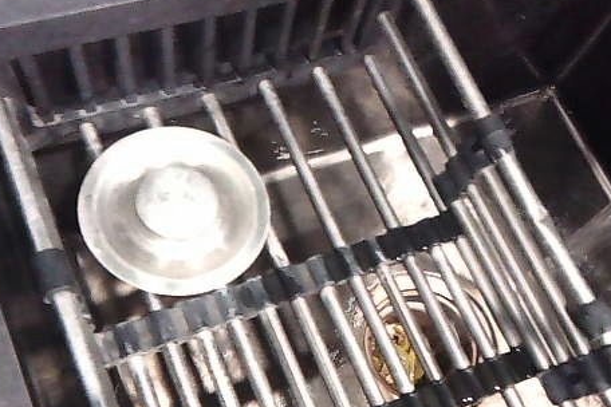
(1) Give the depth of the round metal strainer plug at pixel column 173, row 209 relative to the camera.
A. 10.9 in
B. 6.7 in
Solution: A
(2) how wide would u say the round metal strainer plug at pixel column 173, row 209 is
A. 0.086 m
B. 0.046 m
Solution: A
